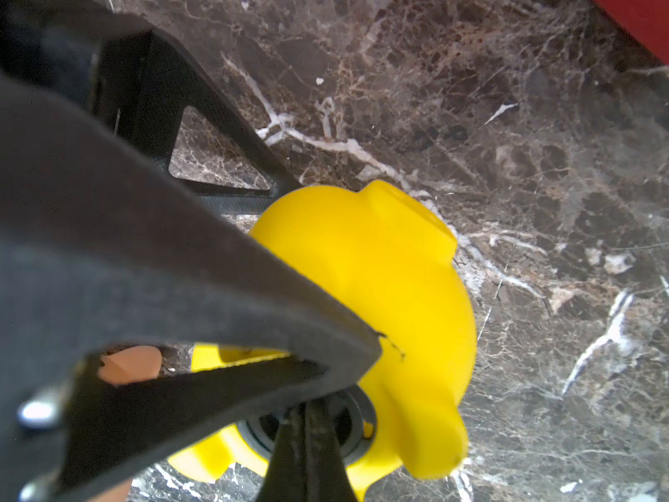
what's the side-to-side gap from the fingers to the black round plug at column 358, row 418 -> 0.6 in right
